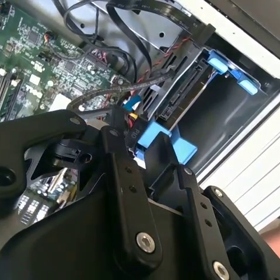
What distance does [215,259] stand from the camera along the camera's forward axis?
7.3 cm

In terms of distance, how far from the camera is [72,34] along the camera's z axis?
310mm

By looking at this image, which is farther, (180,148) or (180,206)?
(180,148)

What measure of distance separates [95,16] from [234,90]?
0.656 feet

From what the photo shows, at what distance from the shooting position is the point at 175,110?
0.208 m

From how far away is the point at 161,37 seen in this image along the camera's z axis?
0.751 feet

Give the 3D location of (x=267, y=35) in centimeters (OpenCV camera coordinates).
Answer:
(8.7, -7.2, 16.0)

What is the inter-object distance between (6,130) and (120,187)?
4.7cm

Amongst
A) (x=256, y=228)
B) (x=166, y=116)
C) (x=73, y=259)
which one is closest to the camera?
(x=73, y=259)

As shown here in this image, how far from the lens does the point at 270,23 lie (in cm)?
15.6

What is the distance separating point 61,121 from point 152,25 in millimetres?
165

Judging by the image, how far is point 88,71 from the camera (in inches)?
12.74

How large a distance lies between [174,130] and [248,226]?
0.442 ft

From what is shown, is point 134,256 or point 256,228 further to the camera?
point 256,228

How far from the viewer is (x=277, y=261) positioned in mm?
91

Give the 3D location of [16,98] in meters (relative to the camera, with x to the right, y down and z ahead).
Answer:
(-0.189, -0.064, 0.344)

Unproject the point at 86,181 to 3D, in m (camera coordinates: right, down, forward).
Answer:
(-0.026, 0.020, 0.110)

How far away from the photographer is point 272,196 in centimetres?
42.9

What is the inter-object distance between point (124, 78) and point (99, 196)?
26.8cm

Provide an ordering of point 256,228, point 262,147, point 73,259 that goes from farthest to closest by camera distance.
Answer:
point 256,228 → point 262,147 → point 73,259

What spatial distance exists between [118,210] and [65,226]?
0.016m

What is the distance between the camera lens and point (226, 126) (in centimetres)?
22.7

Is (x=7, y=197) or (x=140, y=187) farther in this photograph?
(x=140, y=187)
